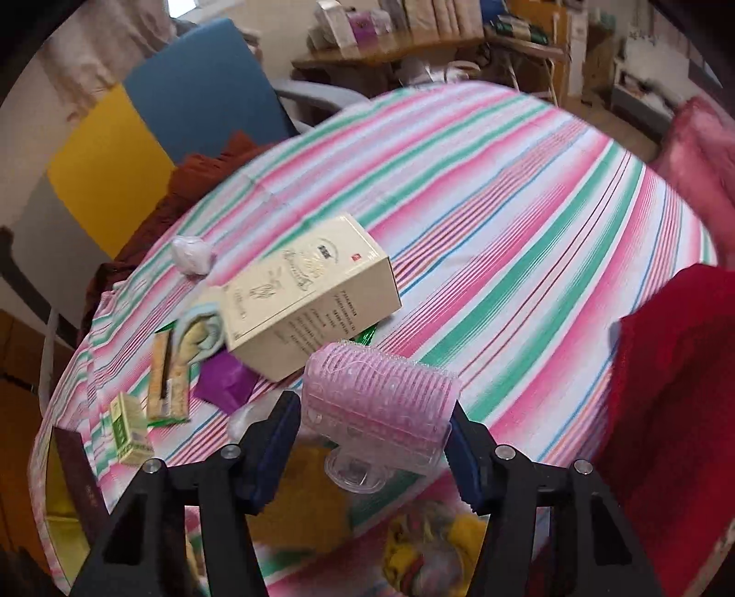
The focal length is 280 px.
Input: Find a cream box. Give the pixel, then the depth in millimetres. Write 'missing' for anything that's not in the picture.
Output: <307, 294>, 139 mm
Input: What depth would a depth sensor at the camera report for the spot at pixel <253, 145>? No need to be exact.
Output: Roughly 544 mm from the viewpoint.
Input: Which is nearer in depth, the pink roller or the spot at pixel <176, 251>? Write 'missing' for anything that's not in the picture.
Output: The pink roller sits closer.
